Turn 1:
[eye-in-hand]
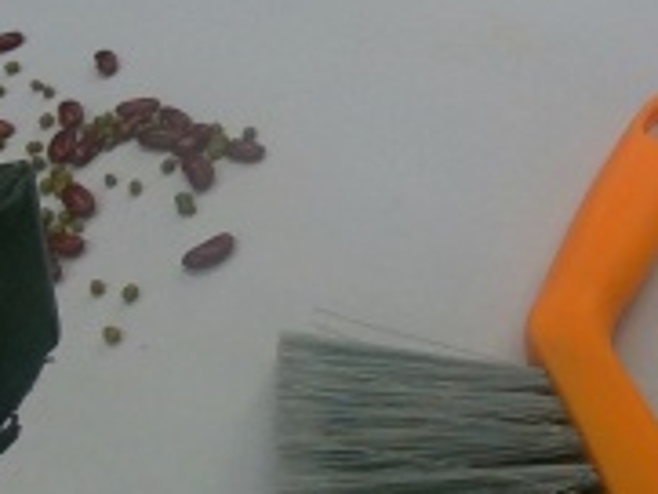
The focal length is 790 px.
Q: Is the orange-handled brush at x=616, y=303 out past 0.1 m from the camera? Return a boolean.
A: True
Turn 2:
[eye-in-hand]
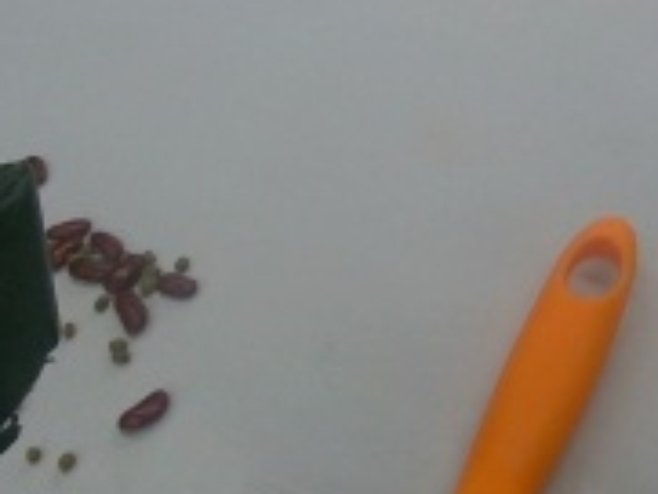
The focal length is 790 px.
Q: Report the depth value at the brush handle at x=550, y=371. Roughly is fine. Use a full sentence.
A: In this image, the depth of the brush handle at x=550, y=371 is roughly 0.21 m.
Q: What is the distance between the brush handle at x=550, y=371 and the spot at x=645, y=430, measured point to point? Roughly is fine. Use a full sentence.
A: The spot at x=645, y=430 lies at a distance from the brush handle at x=550, y=371 of about 0.03 m.
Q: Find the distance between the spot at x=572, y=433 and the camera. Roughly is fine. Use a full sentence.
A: The distance between the camera and the spot at x=572, y=433 comes out to 0.21 m.
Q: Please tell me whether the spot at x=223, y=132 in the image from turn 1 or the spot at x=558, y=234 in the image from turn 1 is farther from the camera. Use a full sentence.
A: From the camera's viewpoint, the farther of the spot at x=223, y=132 in the image from turn 1 and the spot at x=558, y=234 in the image from turn 1 is the spot at x=223, y=132 in the image from turn 1.
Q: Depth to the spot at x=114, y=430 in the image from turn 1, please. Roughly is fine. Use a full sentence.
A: The camera sees the spot at x=114, y=430 in the image from turn 1 at a depth of 0.19 m.
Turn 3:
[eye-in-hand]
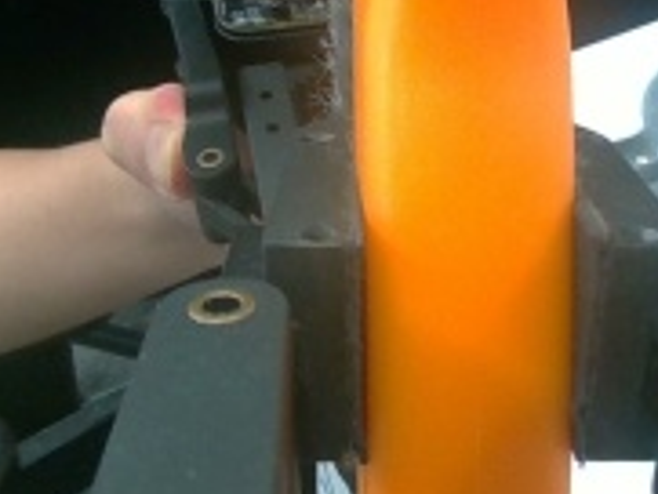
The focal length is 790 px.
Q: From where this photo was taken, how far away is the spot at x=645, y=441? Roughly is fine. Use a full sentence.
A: The picture puts the spot at x=645, y=441 at a depth of 0.08 m.
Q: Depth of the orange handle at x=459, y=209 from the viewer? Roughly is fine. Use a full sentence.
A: In camera coordinates, the orange handle at x=459, y=209 has a depth of 0.08 m.
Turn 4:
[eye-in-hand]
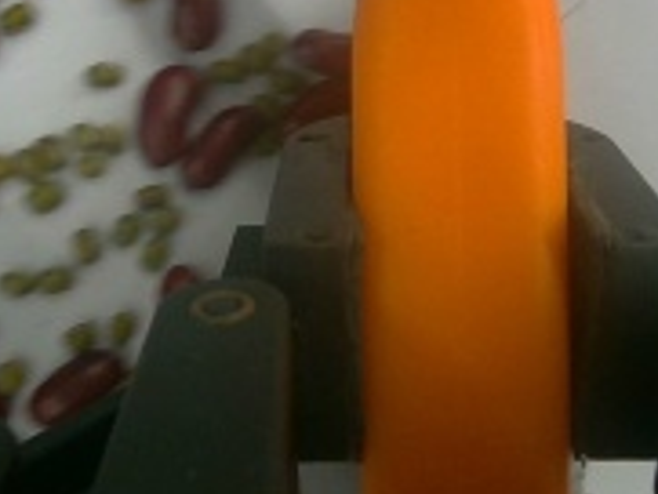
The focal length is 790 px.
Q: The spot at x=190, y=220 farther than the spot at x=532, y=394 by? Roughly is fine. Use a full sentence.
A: Subtracting the depth of the spot at x=532, y=394 from that of the spot at x=190, y=220 gives 0.06 m.
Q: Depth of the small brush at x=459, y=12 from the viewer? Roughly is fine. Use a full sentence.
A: From the lens, the small brush at x=459, y=12 is about 0.07 m away.
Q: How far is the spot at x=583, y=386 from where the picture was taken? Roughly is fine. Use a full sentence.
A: From the viewpoint of this photo, the spot at x=583, y=386 is 0.07 m away.
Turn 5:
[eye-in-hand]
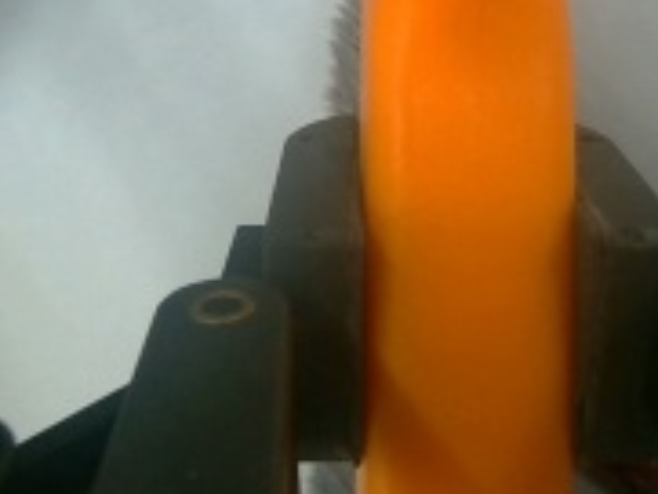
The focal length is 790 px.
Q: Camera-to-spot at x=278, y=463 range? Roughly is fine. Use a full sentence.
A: The camera is separated from the spot at x=278, y=463 by 0.05 m.
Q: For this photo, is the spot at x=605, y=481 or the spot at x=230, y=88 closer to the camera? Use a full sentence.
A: The nearer to the camera, of the spot at x=605, y=481 and the spot at x=230, y=88, is the spot at x=605, y=481.
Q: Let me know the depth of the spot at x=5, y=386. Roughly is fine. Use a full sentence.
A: Along the camera's viewing axis, the spot at x=5, y=386 is 0.20 m out.
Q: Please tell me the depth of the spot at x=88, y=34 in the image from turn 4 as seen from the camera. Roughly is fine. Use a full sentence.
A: The spot at x=88, y=34 in the image from turn 4 has a depth from the camera of 0.12 m.
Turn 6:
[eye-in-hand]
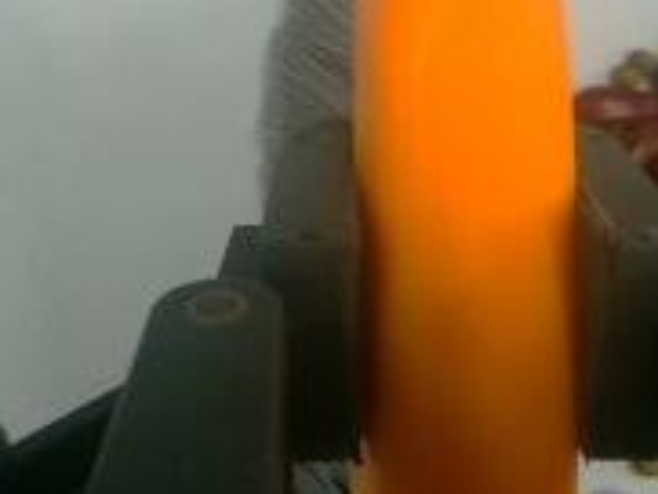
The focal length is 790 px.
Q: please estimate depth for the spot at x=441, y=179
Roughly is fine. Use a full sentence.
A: The spot at x=441, y=179 appears at a camera distance of 0.08 m.
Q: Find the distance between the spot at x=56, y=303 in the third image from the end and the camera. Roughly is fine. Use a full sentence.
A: The spot at x=56, y=303 in the third image from the end sits 0.12 m from the camera.
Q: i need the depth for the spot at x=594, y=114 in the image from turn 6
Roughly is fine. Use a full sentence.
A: The camera is separated from the spot at x=594, y=114 in the image from turn 6 by 0.14 m.
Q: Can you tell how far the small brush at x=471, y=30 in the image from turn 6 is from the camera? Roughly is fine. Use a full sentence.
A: From the lens, the small brush at x=471, y=30 in the image from turn 6 is about 0.08 m away.
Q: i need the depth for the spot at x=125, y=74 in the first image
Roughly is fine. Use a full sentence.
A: Looking through the camera, the spot at x=125, y=74 in the first image is about 0.31 m away.
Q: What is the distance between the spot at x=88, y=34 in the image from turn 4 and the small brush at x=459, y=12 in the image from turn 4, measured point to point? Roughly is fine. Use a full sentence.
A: distance from the spot at x=88, y=34 in the image from turn 4 to the small brush at x=459, y=12 in the image from turn 4 is roughly 0.08 m
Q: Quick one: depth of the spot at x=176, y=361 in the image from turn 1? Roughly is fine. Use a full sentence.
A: The spot at x=176, y=361 in the image from turn 1 is at a depth of 0.21 m.
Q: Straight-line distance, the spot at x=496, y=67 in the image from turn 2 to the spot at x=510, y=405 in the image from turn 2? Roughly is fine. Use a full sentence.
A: A string stretched from the spot at x=496, y=67 in the image from turn 2 to the spot at x=510, y=405 in the image from turn 2 would measure 0.16 m.
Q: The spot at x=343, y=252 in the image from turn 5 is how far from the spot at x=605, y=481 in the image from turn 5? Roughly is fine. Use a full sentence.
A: In the real scene, the spot at x=605, y=481 in the image from turn 5 and the spot at x=343, y=252 in the image from turn 5 are separated by 0.07 m, point to point.
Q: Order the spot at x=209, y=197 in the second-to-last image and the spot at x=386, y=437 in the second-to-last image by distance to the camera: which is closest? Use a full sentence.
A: From the camera's viewpoint, the closer of the spot at x=209, y=197 in the second-to-last image and the spot at x=386, y=437 in the second-to-last image is the spot at x=386, y=437 in the second-to-last image.
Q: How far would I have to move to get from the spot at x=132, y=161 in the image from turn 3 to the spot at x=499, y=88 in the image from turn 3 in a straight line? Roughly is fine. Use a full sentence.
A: The real-world distance between the spot at x=132, y=161 in the image from turn 3 and the spot at x=499, y=88 in the image from turn 3 is approximately 0.12 m.
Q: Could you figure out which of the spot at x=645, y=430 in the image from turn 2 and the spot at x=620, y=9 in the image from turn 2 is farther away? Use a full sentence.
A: Measured from the camera, the farther of the spot at x=645, y=430 in the image from turn 2 and the spot at x=620, y=9 in the image from turn 2 is the spot at x=620, y=9 in the image from turn 2.
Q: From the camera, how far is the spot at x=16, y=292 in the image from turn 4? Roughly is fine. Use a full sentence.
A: Relative to the camera, the spot at x=16, y=292 in the image from turn 4 sits at a depth of 0.12 m.
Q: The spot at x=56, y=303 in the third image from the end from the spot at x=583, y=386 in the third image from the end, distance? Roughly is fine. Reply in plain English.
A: Straight-line distance, the spot at x=56, y=303 in the third image from the end to the spot at x=583, y=386 in the third image from the end: 0.08 m.
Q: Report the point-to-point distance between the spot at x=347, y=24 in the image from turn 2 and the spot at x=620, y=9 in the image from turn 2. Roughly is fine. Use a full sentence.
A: As the crow flies, the spot at x=347, y=24 in the image from turn 2 to the spot at x=620, y=9 in the image from turn 2 is 0.12 m.
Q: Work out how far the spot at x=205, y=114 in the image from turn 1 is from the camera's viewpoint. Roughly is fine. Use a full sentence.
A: Along the camera's viewing axis, the spot at x=205, y=114 in the image from turn 1 is 0.28 m out.
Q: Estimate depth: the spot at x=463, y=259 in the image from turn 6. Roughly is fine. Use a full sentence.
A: Looking through the camera, the spot at x=463, y=259 in the image from turn 6 is about 0.08 m away.
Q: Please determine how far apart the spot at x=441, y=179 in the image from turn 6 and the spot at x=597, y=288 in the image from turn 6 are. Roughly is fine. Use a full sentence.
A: The estimated distance from the spot at x=597, y=288 in the image from turn 6 to the spot at x=441, y=179 in the image from turn 6 is 0.02 m.
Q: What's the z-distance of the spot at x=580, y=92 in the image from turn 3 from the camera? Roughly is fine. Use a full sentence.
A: The spot at x=580, y=92 in the image from turn 3 is at a depth of 0.45 m.
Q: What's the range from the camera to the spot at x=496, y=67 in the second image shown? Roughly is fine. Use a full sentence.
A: The distance between the camera and the spot at x=496, y=67 in the second image shown comes out to 0.32 m.
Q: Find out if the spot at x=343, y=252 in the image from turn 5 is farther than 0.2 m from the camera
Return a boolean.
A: False
